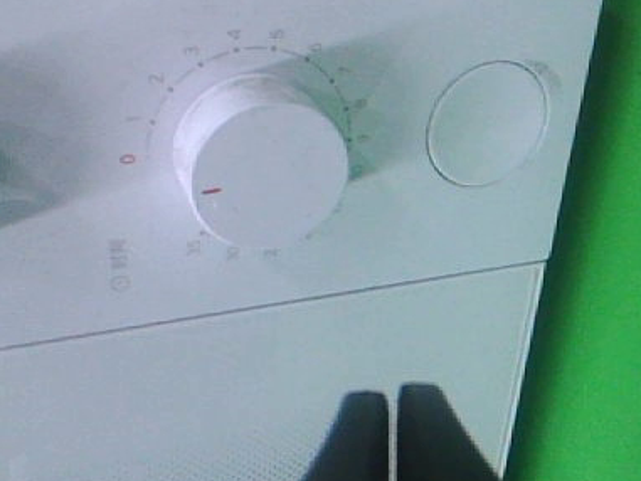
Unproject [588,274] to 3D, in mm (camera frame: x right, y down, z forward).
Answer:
(81, 10, 250)

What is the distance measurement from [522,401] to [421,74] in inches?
5.72

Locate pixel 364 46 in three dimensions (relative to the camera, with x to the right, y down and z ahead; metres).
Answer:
(0.010, -0.045, 0.193)

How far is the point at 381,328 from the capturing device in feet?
0.78

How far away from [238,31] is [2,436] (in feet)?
0.39

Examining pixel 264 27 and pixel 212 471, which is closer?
pixel 264 27

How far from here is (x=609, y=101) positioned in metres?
0.23

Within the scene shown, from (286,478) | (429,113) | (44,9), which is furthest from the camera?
(286,478)

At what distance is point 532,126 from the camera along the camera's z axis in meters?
0.22

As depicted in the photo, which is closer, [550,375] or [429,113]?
[429,113]

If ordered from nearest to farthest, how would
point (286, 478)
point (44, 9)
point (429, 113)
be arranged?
point (44, 9) → point (429, 113) → point (286, 478)

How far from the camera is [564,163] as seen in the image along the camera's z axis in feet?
0.75

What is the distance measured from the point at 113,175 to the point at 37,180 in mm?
16

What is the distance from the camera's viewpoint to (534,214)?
23.3cm

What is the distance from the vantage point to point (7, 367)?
210 mm

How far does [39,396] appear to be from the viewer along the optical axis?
21.7 centimetres

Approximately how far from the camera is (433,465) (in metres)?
0.09

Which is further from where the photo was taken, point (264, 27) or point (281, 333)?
point (281, 333)

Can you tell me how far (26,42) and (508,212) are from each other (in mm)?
129

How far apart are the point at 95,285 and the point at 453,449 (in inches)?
5.02

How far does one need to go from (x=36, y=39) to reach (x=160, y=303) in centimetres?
7.1

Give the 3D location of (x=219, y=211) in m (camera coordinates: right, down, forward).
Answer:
(-0.022, -0.006, 0.186)

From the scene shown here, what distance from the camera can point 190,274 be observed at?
21.0 centimetres
